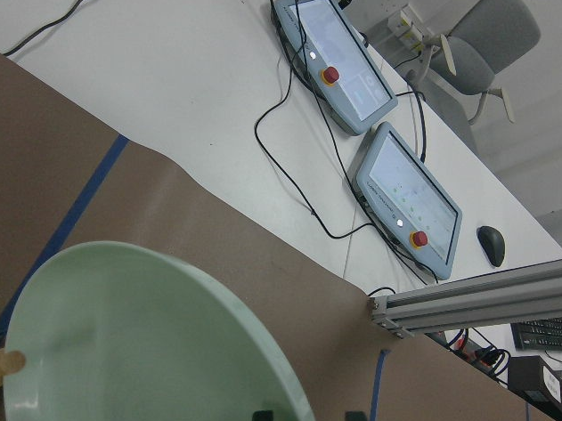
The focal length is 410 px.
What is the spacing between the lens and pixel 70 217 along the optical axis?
1.128 ft

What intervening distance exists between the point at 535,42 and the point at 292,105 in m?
1.67

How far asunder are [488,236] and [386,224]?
41.4 cm

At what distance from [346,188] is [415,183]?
19.0 cm

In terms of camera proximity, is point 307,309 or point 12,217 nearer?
point 12,217

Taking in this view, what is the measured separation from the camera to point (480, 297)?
430mm

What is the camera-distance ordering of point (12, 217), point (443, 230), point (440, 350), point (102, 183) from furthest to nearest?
point (443, 230) > point (440, 350) > point (102, 183) > point (12, 217)

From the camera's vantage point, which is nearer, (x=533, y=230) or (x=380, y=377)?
(x=380, y=377)

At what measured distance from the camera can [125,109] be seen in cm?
52.8

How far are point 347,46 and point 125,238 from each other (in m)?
0.69

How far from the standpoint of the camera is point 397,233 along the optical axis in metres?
0.77

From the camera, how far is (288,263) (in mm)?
477

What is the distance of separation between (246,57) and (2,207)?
0.49 meters

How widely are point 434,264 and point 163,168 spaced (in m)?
0.59

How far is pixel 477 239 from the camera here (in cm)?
103.1

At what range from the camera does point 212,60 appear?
0.65 metres

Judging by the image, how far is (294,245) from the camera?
2.098 feet

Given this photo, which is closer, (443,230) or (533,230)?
(443,230)

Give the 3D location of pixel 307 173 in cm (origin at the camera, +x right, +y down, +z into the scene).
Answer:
(4.6, -6.4, 71.1)

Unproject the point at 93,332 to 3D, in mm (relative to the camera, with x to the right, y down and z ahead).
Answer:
(-95, 62, 208)

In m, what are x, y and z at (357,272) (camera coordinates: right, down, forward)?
(0.131, 0.107, 0.710)

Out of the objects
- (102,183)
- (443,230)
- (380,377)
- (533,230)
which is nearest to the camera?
(102,183)

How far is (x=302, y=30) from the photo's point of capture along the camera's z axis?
0.77 metres
